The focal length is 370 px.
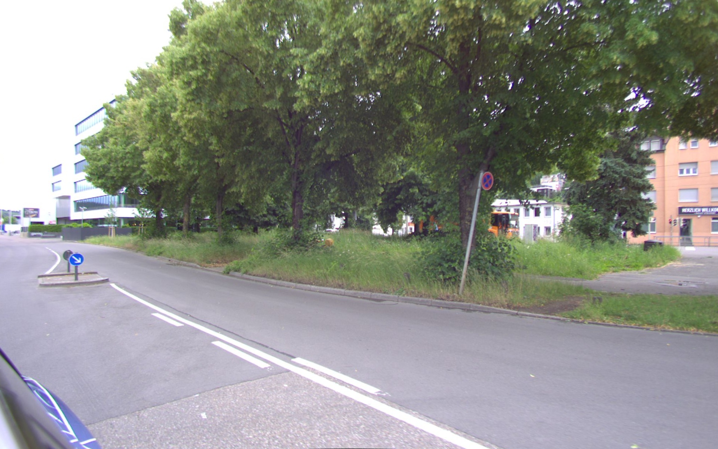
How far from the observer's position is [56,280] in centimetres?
1410

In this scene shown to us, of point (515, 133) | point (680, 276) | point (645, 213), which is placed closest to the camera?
point (515, 133)

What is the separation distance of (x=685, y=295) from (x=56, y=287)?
17973 mm

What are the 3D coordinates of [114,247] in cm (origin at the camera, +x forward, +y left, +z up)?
(3883, 2481, -249)

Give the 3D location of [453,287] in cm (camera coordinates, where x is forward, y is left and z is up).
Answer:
(944, -252, -158)

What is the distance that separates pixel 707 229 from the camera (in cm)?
4450

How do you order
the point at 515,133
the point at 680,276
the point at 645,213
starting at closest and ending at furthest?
1. the point at 515,133
2. the point at 680,276
3. the point at 645,213

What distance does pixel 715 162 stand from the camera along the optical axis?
4441 centimetres

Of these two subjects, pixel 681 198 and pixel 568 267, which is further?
pixel 681 198

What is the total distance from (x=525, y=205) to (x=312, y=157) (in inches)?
315

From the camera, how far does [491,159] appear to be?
32.8 feet

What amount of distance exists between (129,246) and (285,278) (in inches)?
1131

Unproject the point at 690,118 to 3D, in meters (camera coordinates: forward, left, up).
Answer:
(10.29, -9.29, 2.79)

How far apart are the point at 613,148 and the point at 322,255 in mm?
9598

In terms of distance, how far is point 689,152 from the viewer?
4563 centimetres

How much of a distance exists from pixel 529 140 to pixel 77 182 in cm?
8502

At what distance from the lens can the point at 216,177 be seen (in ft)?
63.3

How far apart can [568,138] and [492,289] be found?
19.4 ft

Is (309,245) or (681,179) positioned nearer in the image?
(309,245)

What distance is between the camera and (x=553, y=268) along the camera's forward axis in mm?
13819

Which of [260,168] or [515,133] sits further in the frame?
[260,168]

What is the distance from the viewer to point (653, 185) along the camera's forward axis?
829 inches

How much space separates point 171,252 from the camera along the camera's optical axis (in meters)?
24.6
